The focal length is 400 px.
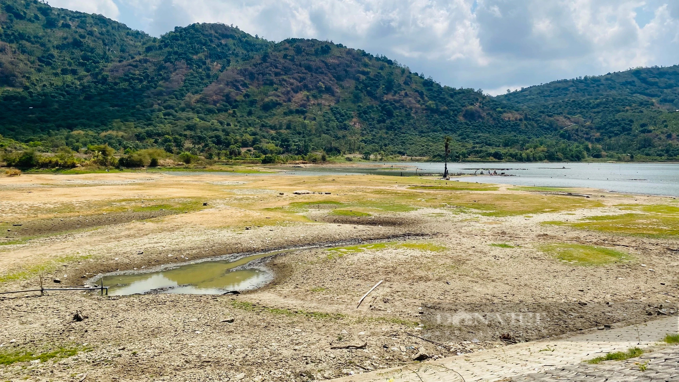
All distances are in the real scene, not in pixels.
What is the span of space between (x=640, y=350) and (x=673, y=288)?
30.5 feet

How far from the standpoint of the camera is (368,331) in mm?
11406

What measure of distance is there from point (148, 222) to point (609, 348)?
2735 centimetres

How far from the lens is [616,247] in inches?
866

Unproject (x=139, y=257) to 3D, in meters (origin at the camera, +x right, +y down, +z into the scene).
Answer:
(-9.91, 3.31, 19.55)

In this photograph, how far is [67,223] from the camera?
27594 mm

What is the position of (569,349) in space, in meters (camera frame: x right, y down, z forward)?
(5.69, 3.92, 9.77)

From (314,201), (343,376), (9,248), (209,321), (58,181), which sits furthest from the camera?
(58,181)

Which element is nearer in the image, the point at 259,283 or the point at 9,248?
the point at 259,283

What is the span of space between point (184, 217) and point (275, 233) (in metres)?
9.20

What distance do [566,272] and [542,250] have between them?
415cm

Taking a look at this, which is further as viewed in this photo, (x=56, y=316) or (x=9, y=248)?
(x=9, y=248)

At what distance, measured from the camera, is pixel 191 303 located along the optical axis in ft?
44.9

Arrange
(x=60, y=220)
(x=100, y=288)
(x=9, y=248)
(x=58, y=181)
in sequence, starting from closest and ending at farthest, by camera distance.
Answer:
(x=100, y=288) → (x=9, y=248) → (x=60, y=220) → (x=58, y=181)

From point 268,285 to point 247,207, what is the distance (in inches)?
835

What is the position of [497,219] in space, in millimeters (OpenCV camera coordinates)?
(12816, 2313, 32062)

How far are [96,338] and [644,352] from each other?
1322 centimetres

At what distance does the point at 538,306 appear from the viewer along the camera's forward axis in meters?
13.6

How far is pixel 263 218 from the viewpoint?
3027cm

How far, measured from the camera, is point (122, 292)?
49.6 feet

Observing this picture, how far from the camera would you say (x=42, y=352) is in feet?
32.0

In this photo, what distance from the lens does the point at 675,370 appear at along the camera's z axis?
686 centimetres

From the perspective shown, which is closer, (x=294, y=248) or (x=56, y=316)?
(x=56, y=316)
